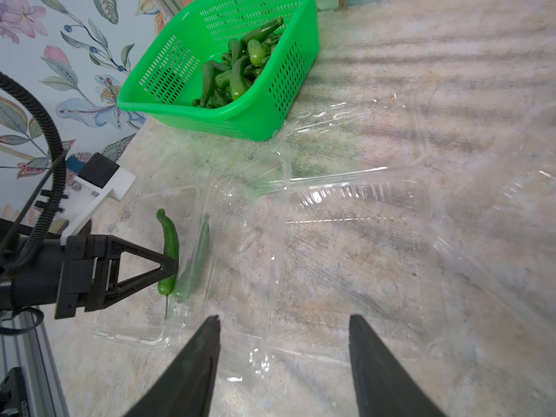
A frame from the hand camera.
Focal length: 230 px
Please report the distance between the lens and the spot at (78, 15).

Looks like 47.8 centimetres.

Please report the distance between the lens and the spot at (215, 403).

Looks like 23.9 centimetres.

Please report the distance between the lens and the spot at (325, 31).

Looks like 39.3 centimetres.

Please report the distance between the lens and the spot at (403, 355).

Looks like 18.6 centimetres.

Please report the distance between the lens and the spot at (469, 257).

Looks like 18.9 centimetres.

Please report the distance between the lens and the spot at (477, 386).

Looks like 16.1 centimetres.

